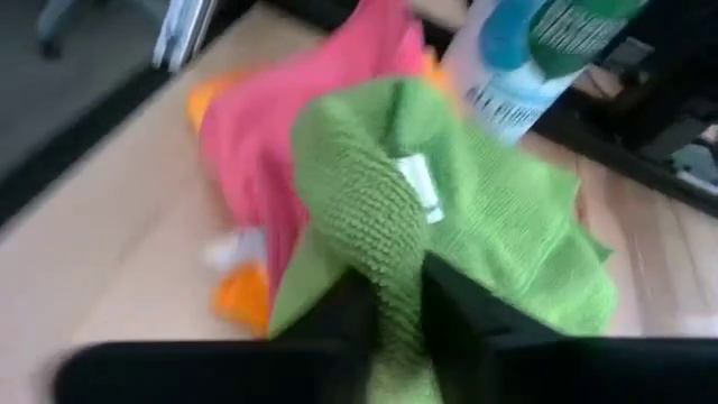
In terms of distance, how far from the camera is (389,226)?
88 mm

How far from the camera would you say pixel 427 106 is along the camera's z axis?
0.433 feet

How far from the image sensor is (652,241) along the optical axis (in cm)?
29.9

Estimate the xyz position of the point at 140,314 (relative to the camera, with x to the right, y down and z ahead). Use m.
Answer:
(-0.100, 0.050, 0.161)

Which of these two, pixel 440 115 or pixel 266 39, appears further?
pixel 266 39

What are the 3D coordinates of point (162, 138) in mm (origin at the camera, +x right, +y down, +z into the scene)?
(-121, -39, 215)

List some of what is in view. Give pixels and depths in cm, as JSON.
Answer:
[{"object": "green towel", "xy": [449, 226], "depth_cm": 14.2}, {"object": "pink towel", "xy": [270, 147], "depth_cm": 17.8}]

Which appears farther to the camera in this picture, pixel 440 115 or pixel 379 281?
pixel 440 115

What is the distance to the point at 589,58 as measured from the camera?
190 millimetres

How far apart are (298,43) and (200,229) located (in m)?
0.19

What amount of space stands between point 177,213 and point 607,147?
345 millimetres

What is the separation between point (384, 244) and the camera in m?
0.09

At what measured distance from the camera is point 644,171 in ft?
1.07

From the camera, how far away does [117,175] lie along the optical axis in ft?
0.63

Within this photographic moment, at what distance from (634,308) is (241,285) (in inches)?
10.34

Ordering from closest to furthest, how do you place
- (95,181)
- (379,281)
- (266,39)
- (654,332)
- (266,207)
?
(379,281) < (266,207) < (95,181) < (654,332) < (266,39)

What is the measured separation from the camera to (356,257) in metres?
0.09

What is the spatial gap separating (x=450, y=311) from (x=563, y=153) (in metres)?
0.31
